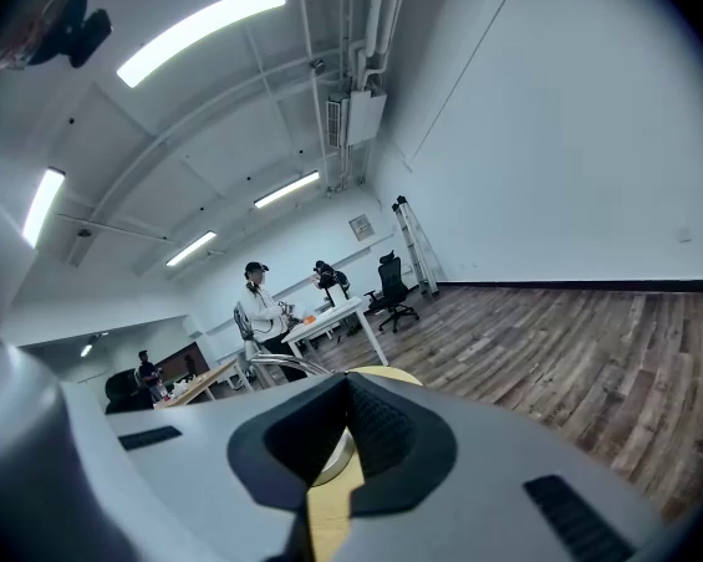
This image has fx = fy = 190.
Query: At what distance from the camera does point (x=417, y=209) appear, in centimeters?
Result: I'd estimate 306.4 centimeters.
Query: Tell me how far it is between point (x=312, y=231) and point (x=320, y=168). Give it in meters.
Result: 1.470 meters
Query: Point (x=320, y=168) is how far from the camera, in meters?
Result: Roughly 3.402 meters from the viewpoint.
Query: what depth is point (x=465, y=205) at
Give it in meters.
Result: 2.029 meters from the camera.
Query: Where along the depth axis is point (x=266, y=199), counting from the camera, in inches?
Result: It's about 113.0 inches away.
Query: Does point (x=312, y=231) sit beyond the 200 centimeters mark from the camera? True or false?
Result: true
